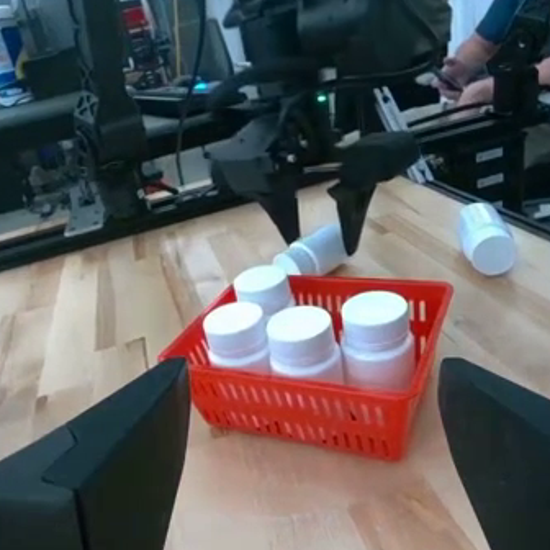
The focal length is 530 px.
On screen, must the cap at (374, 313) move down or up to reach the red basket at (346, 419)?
Down.
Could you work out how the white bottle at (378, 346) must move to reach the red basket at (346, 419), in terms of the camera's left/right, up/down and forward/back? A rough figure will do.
2 cm left; 4 cm down; 0 cm back.
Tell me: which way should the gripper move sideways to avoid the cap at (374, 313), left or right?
Left.
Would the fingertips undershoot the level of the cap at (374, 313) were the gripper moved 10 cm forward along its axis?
Yes.
